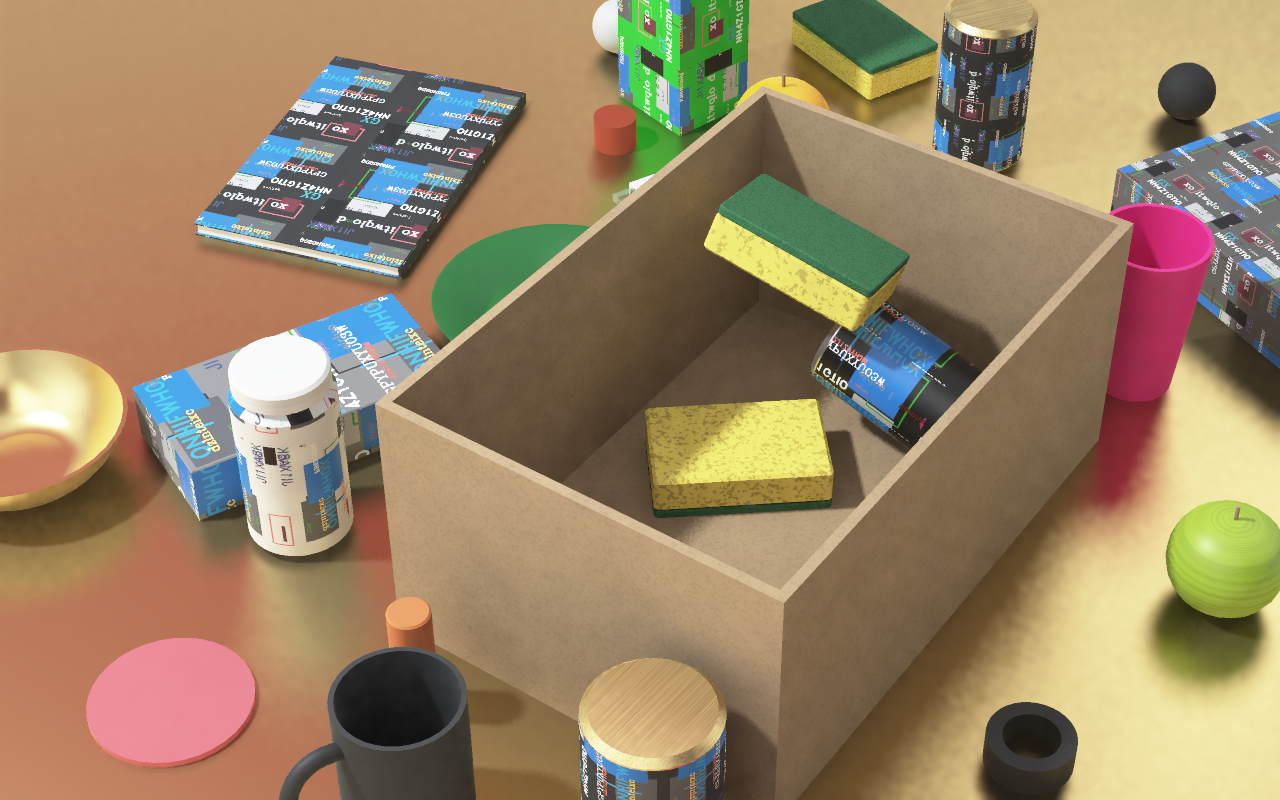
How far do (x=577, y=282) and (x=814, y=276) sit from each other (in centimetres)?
14.1

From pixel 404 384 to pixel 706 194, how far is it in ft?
0.948

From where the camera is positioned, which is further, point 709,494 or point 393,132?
point 393,132

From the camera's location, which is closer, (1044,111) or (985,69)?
(985,69)

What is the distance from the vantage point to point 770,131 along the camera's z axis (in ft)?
4.832

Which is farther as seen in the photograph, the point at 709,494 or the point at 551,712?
the point at 709,494

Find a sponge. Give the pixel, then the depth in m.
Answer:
[738, 458], 1.398 m

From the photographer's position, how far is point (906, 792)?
1.242m

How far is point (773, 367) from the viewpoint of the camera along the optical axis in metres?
1.511

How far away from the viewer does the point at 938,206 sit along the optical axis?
1423 millimetres

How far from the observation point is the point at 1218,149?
1.615m

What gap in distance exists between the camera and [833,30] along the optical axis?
1781mm

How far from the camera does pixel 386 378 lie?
4.749ft

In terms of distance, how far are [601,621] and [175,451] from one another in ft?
1.090

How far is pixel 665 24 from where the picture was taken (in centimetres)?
167.5

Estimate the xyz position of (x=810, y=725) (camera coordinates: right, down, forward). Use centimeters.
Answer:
(9.0, 17.2, 121.2)

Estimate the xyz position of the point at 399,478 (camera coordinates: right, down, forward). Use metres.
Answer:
(-0.132, 0.043, 1.255)

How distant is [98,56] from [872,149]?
70.0 centimetres
